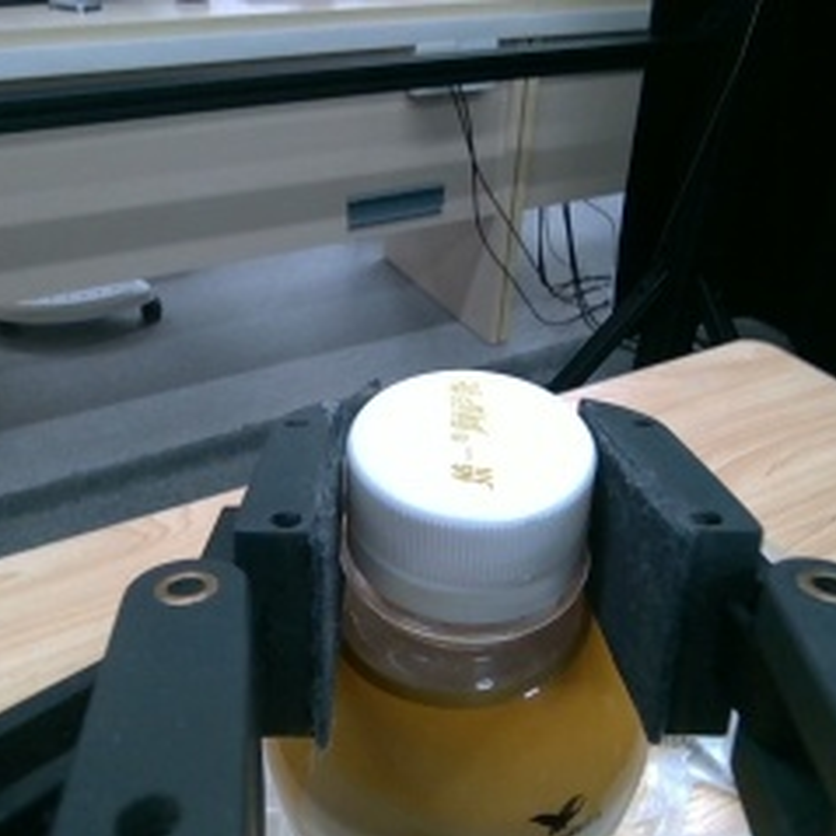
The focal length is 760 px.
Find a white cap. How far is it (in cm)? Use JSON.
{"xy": [470, 456], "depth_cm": 9.2}
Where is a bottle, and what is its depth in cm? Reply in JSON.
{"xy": [487, 732], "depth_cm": 9.0}
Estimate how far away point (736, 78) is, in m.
1.238
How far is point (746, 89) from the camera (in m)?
1.268
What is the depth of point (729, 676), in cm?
7.5
